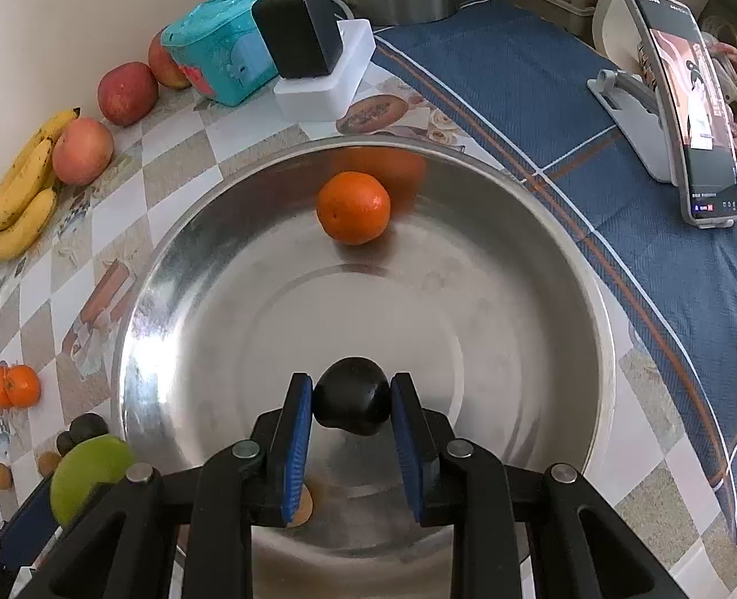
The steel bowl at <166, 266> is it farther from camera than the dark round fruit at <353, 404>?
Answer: yes
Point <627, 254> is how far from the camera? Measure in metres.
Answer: Maybe 0.158 m.
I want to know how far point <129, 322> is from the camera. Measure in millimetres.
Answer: Somewhere near 156 mm.
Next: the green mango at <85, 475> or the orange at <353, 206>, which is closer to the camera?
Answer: The green mango is nearer the lens.
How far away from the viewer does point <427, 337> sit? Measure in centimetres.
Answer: Depth: 16.3 cm.
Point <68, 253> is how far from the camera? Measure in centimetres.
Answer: 23.1 cm.
